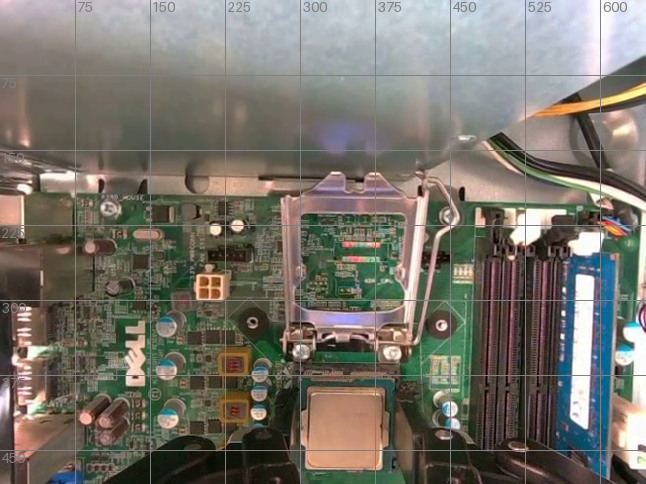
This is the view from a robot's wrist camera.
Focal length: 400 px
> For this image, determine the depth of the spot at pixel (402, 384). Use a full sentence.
From the lens, the spot at pixel (402, 384) is about 0.154 m away.
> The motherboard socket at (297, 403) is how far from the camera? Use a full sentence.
The depth of the motherboard socket at (297, 403) is 0.147 m.
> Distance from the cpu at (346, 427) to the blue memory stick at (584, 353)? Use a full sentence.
The actual distance between the blue memory stick at (584, 353) and the cpu at (346, 427) is close to 0.089 m.
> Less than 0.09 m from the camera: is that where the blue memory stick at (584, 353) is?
no
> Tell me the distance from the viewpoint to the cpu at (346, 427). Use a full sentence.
The distance between the camera and the cpu at (346, 427) comes out to 0.148 m.
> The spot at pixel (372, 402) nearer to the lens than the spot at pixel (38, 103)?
no
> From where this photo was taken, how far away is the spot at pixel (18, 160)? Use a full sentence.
Along the camera's viewing axis, the spot at pixel (18, 160) is 0.131 m out.
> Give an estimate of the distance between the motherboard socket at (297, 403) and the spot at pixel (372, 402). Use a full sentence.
Measured in 3D, the distance from the motherboard socket at (297, 403) to the spot at pixel (372, 402) is 0.028 m.
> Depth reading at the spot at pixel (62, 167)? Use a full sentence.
Relative to the camera, the spot at pixel (62, 167) sits at a depth of 0.150 m.
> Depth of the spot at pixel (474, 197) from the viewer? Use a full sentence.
The picture puts the spot at pixel (474, 197) at a depth of 0.167 m.
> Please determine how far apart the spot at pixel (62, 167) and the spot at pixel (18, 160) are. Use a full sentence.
Going straight from the spot at pixel (62, 167) to the spot at pixel (18, 160) covers 0.019 m.
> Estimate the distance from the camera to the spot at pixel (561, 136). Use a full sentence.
The distance from the camera to the spot at pixel (561, 136) is 0.168 m.
